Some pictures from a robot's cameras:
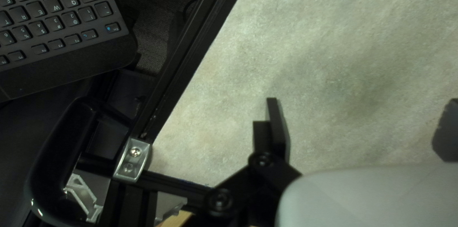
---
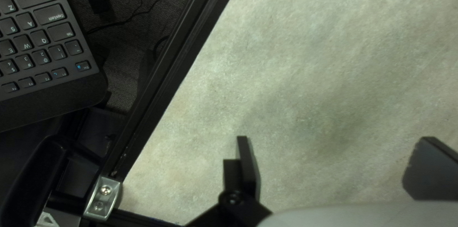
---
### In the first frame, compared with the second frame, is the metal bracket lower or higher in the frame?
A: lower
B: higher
B: higher

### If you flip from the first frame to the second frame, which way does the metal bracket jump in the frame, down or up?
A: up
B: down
B: down

